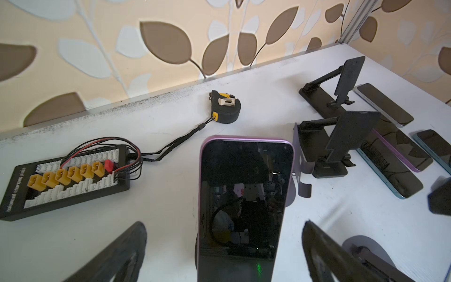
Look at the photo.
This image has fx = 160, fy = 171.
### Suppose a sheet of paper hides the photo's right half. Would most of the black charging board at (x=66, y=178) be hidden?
no

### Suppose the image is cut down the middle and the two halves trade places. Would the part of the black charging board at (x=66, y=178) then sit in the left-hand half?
no

